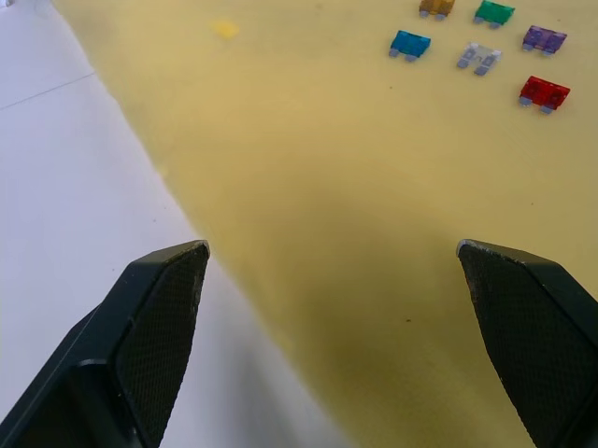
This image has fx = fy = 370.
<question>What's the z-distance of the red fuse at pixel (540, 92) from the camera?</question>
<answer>About 0.167 m.</answer>
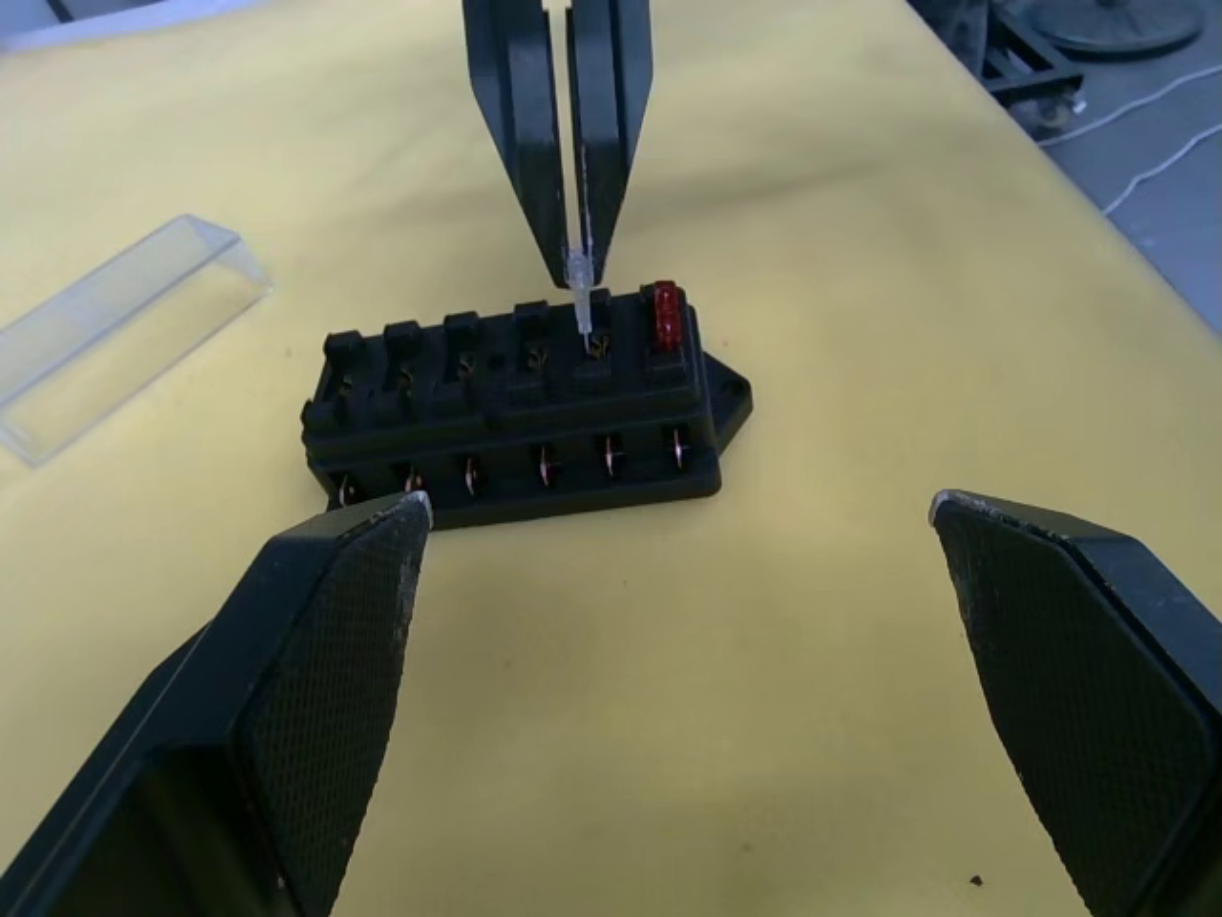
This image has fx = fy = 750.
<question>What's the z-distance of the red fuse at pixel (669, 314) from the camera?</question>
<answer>About 0.156 m.</answer>
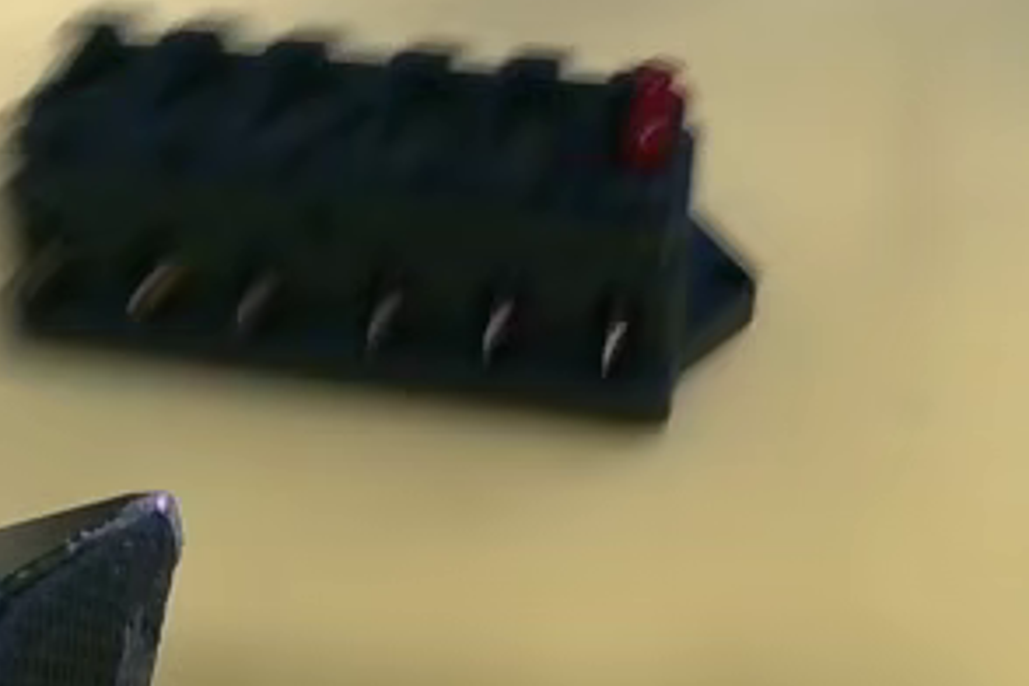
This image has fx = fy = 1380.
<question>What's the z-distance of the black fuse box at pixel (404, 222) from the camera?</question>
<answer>About 0.166 m.</answer>
